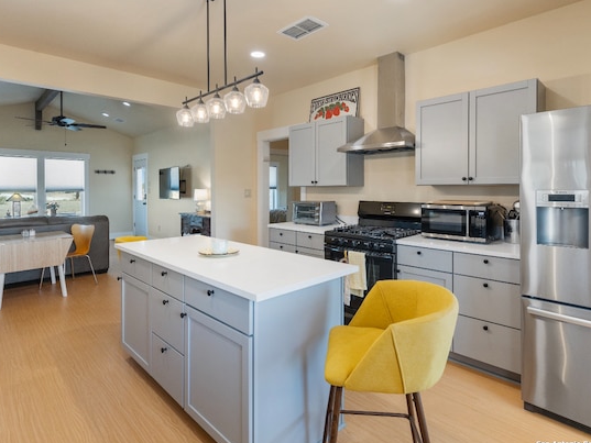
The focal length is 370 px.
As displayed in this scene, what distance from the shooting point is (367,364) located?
1.36 metres

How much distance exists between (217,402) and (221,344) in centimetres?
31

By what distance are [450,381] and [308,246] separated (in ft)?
6.13

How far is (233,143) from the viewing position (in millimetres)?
5279

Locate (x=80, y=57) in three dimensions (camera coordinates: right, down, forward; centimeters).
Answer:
(-224, -171, 387)

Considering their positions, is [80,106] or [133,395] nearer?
[133,395]

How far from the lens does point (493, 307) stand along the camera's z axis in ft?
8.18

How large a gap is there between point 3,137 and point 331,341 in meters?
9.70

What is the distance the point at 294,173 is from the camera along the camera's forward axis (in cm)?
455

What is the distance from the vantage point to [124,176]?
10153 millimetres

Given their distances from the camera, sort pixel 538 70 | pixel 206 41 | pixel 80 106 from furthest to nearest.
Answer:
pixel 80 106 > pixel 206 41 > pixel 538 70

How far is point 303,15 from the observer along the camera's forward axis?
2.91 metres

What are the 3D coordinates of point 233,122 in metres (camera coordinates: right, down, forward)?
(-0.88, -1.42, 5.28)

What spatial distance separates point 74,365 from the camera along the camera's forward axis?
2.78 m

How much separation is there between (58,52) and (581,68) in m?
4.62

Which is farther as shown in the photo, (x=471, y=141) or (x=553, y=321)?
(x=471, y=141)

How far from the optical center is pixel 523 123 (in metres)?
2.11

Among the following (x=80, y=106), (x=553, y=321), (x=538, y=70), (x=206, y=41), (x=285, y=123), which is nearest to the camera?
(x=553, y=321)

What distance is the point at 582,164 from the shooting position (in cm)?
189

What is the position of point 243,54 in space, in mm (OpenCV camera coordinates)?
(-518, -1685, 3699)

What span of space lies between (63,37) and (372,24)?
276cm

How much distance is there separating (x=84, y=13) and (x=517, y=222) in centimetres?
375
